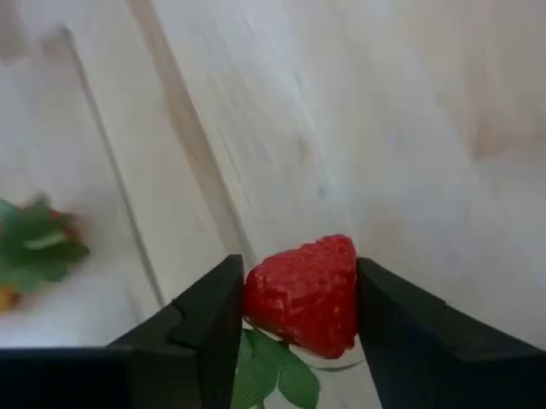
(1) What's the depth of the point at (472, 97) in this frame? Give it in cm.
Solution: Approx. 13.5 cm.
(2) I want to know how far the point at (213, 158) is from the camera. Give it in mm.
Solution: Approx. 153 mm.
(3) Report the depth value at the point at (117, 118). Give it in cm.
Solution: Approx. 16.5 cm.
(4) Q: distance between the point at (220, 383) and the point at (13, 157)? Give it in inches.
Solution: Approx. 6.5 in.
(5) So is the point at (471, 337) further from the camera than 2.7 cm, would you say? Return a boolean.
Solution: True
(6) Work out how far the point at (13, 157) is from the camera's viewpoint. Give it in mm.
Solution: Approx. 175 mm.
